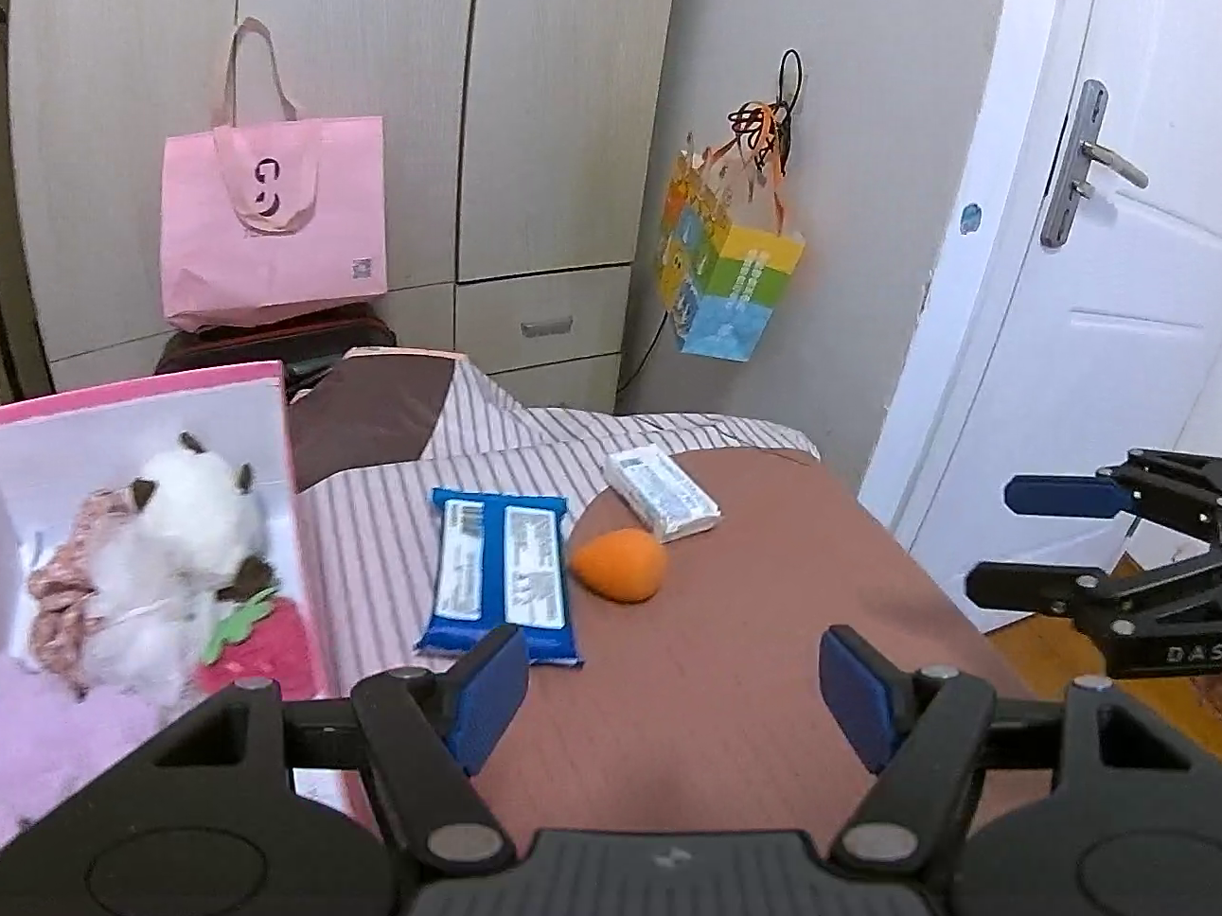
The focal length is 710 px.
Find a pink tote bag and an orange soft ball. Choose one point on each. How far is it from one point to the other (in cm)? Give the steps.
Pink tote bag: pixel (273, 216), depth ≈ 77.2 cm
Orange soft ball: pixel (620, 566), depth ≈ 38.8 cm
Difference in the image plane ≈ 62.0 cm
Depth difference = 77.2 - 38.8 = 38.4 cm
Straight-line distance = √(difference in the image plane² + depth difference²) = √(62.0² + 38.4²) = 72.9 cm
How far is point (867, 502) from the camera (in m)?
0.900
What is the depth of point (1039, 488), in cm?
28.0
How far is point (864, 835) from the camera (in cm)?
6.1
